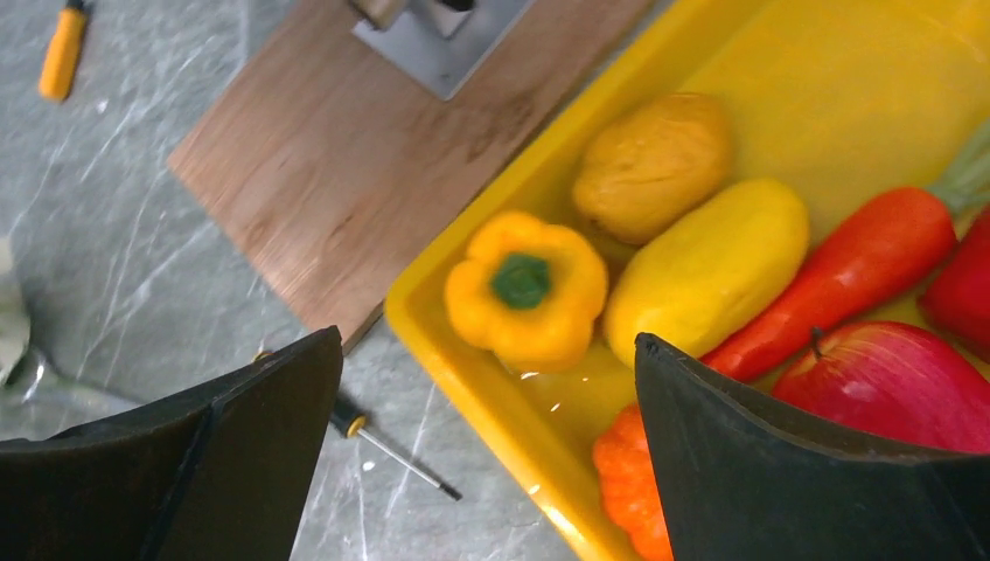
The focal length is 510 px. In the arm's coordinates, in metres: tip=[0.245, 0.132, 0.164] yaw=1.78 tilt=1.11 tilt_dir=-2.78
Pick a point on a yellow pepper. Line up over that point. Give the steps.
Yellow pepper: at (525, 292)
Where the gripper would land: (543, 357)
Gap right in the picture ≈ -0.006 m
Gap up in the picture ≈ 0.028 m
Picture right, in the arm's axes = (cos(yaw), sin(yaw)) = (cos(1.78), sin(1.78)) = (-0.208, 0.978)
Picture up, in the arm's axes = (-sin(yaw), cos(yaw)) = (-0.978, -0.208)
Move = gap right * picture right + gap up * picture up = -0.006 * (-0.208, 0.978) + 0.028 * (-0.978, -0.208) = (-0.026, -0.012) m
New position = tip + move = (0.245, 0.132) + (-0.026, -0.012) = (0.219, 0.120) m
Length of the move = sqrt((-0.026)^2 + (-0.012)^2) = 0.029 m
Lined up before moving (within 0.02 m)? 0.029 >= 0.02, so no
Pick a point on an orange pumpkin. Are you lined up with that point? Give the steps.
Orange pumpkin: at (631, 479)
Where the gripper would land: (543, 357)
Gap right in the picture ≈ 0.034 m
Gap up in the picture ≈ -0.053 m
Picture right, in the arm's axes = (cos(yaw), sin(yaw)) = (cos(1.78), sin(1.78)) = (-0.208, 0.978)
Picture up, in the arm's axes = (-sin(yaw), cos(yaw)) = (-0.978, -0.208)
Move = gap right * picture right + gap up * picture up = 0.034 * (-0.208, 0.978) + (-0.053) * (-0.978, -0.208) = (0.045, 0.044) m
New position = tip + move = (0.245, 0.132) + (0.045, 0.044) = (0.290, 0.176) m
Length of the move = sqrt(0.045^2 + 0.044^2) = 0.063 m
Lined up (within 0.02 m)? 0.063 >= 0.02, so no
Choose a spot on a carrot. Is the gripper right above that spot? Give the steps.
Carrot: at (852, 269)
Where the gripper would land: (543, 357)
Gap right in the picture ≈ 0.136 m
Gap up in the picture ≈ 0.041 m
Picture right, in the arm's axes = (cos(yaw), sin(yaw)) = (cos(1.78), sin(1.78)) = (-0.208, 0.978)
Picture up, in the arm's axes = (-sin(yaw), cos(yaw)) = (-0.978, -0.208)
Move = gap right * picture right + gap up * picture up = 0.136 * (-0.208, 0.978) + 0.041 * (-0.978, -0.208) = (-0.068, 0.124) m
New position = tip + move = (0.245, 0.132) + (-0.068, 0.124) = (0.177, 0.256) m
Length of the move = sqrt((-0.068)^2 + 0.124^2) = 0.141 m
Lined up (within 0.02 m)? 0.141 >= 0.02, so no
